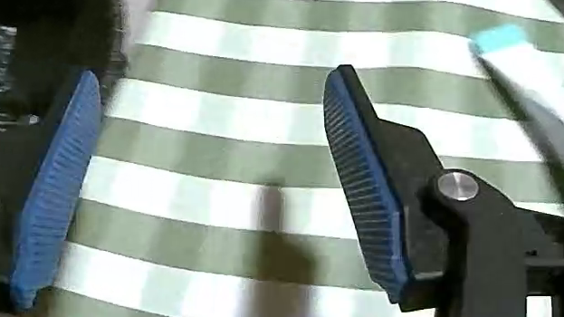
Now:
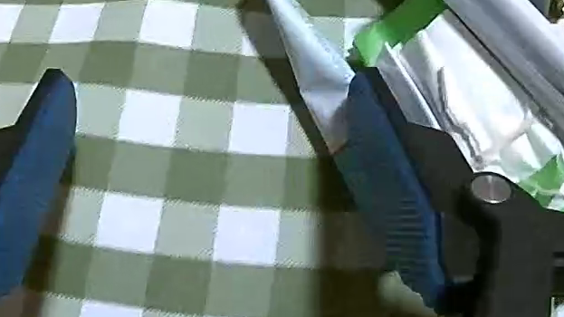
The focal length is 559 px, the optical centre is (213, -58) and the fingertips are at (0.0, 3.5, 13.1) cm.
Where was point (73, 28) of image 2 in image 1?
[360, 54]
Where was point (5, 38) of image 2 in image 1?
[294, 61]
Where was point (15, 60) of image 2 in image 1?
[308, 81]
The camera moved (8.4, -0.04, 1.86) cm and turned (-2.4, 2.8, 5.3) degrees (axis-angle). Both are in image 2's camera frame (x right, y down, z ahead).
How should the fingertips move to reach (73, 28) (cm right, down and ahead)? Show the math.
Match in image 1: (360, 54)
Lens distortion: small
Corrected for the turn = (360, 54) rotated by (2.4, -2.8, -5.3) degrees = (339, 16)
Parallax in x = 339 - 73 = 266 px
Pixels from centre = 339 - 213 = 126 px
Depth = (focal length · move right - pixels from centre · move ahead) / parallax = (559 · 8.4 - 126 · 1.86) / 266 = (4695.6 - 234.36) / 266 = 4461.24 / 266 = 16.8 cm
Right of the camera = (x - centre x) · depth / focal length = (73 - 213) · 16.8 / 559 = -4.2 cm
Down from the camera = (y - centre y) · depth / focal length = (28 - (-58)) · 16.8 / 559 = 2.6 cm
From the fingertips = (right, down, depth) - fingertips = (-4.2, 2.6, 16.8) - (0.0, 3.5, 13.1) = (-4.2, -0.9, 3.7) cm
Between the fingers? no
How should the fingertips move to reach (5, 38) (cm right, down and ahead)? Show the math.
Match in image 1: (294, 61)
Lens distortion: significant, but it mostly cancels in the depth
Corrected for the turn = (294, 61) rotated by (2.4, -2.8, -5.3) degrees = (275, 29)
Parallax in x = 275 - 5 = 270 px
Pixels from centre = 275 - 213 = 62 px
Depth = (focal length · move right - pixels from centre · move ahead) / parallax = (559 · 8.4 - 62 · 1.86) / 270 = (4695.6 - 115.32) / 270 = 4580.28 / 270 = 17.0 cm
Right of the camera ≈ -6.7 cm
Down from the camera ≈ 3.1 cm
From the fingertips = (right, down, depth) - fingertips = (-6.7, 3.1, 17.0) - (0.0, 3.5, 13.1) = (-6.7, -0.4, 3.9) cm
Between the fingers? no
